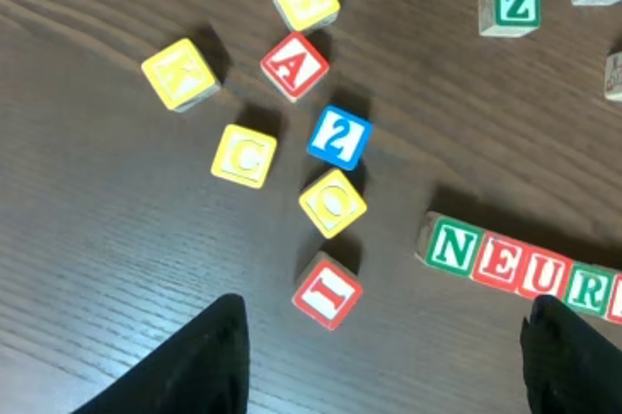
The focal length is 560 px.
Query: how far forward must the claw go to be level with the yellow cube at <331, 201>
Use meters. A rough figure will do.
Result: About 0.20 meters along the axis.
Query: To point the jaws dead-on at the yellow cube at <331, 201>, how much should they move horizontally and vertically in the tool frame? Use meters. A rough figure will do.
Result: It's 0.03 meters to the left and 0.10 meters down in the gripper's frame.
